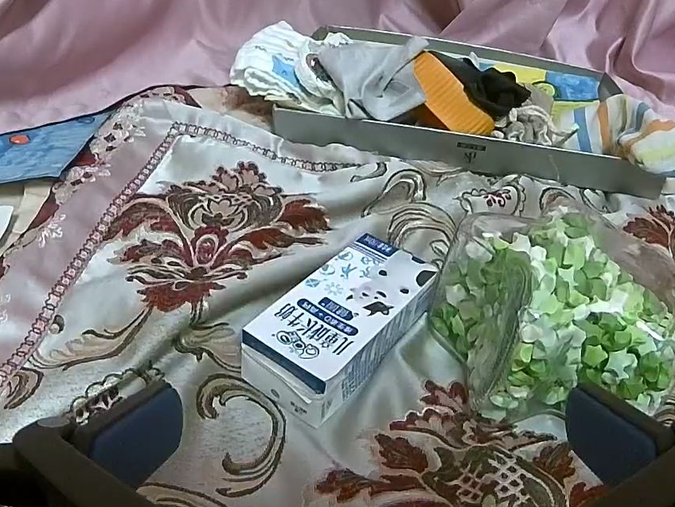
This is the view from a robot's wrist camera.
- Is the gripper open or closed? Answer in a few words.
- It is open.
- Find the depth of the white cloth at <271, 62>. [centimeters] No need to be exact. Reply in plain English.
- The range from the camera to the white cloth at <271, 62> is 49cm.
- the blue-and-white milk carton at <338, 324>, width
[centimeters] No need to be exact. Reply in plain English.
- The real width of the blue-and-white milk carton at <338, 324> is roughly 6cm.
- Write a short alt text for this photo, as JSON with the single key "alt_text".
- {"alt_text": "A gripper over a floral fabric with a blue-and-white carton, a clear container of green star-shaped pieces, and a grey tray of cloth items behind them."}
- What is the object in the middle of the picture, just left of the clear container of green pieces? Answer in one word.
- Carton
